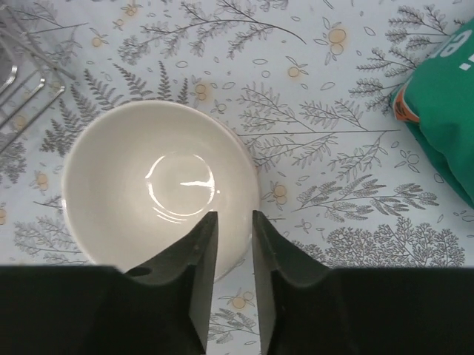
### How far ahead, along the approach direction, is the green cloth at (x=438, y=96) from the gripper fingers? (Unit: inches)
2.5 inches

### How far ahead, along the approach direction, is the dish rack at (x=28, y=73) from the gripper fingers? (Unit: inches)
6.7 inches

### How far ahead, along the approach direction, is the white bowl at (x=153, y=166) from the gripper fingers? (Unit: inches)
2.6 inches

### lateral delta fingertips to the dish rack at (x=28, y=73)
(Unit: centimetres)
19.6 centimetres to the left

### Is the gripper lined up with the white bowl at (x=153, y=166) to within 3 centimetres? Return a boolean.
False

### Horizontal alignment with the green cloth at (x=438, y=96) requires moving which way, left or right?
Right

